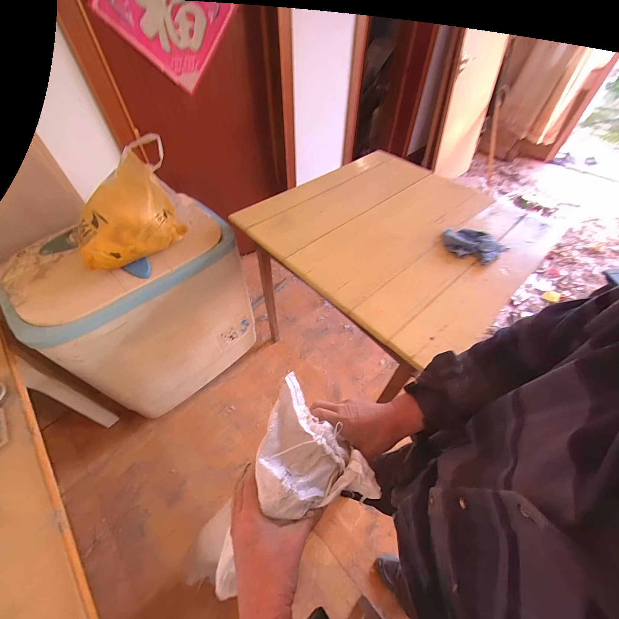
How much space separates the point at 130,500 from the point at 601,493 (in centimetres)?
151.8

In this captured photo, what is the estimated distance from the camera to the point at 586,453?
0.183m

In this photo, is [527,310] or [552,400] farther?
[527,310]

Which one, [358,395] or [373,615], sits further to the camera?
[358,395]

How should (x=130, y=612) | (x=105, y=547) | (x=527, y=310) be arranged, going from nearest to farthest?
(x=130, y=612)
(x=105, y=547)
(x=527, y=310)

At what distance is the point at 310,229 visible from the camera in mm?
1154

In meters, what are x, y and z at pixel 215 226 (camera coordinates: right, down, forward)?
(-0.346, -0.304, 1.009)

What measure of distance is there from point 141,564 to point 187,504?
8.47 inches

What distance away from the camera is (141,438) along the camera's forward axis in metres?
1.284

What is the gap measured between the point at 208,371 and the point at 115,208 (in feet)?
2.779

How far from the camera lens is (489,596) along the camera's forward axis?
219mm

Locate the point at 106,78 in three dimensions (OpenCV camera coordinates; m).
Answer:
(-0.685, -0.779, 0.926)

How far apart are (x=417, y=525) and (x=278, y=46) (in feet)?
5.552

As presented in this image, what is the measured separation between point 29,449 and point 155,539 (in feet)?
2.419

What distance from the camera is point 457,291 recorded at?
81.1 cm

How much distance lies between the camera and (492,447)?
11.26 inches

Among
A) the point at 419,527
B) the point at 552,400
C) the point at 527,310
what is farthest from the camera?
the point at 527,310

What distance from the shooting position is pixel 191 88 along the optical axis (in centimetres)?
129.6

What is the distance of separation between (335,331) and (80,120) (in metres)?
1.439

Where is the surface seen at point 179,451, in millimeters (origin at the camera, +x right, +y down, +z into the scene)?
(-597, 653, 1262)

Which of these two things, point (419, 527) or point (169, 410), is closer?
point (419, 527)

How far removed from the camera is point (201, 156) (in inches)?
63.39

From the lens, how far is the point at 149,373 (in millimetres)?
1084
